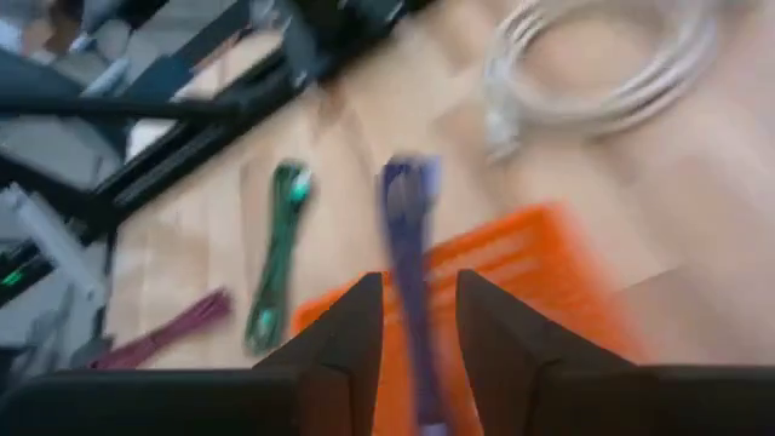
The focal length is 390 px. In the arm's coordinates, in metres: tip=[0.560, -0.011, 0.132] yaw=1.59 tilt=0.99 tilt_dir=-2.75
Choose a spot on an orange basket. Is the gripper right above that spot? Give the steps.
Orange basket: at (523, 250)
Where the gripper would land: (521, 367)
Gap right in the image ≈ 0.016 m
Gap up in the image ≈ 0.052 m
Image right, in the arm's axes = (cos(yaw), sin(yaw)) = (cos(1.59), sin(1.59)) = (-0.019, 1.000)
Image up, in the arm's axes = (-sin(yaw), cos(yaw)) = (-1.000, -0.019)
Move = gap right * image right + gap up * image up = 0.016 * (-0.019, 1.000) + 0.052 * (-1.000, -0.019) = (-0.052, 0.015) m
Target = tip + move = (0.560, -0.011) + (-0.052, 0.015) = (0.508, 0.004) m
Distance to move = sqrt((-0.052)^2 + 0.015^2) = 0.054 m
Lined up (within 0.02 m)? 0.054 >= 0.02, so no
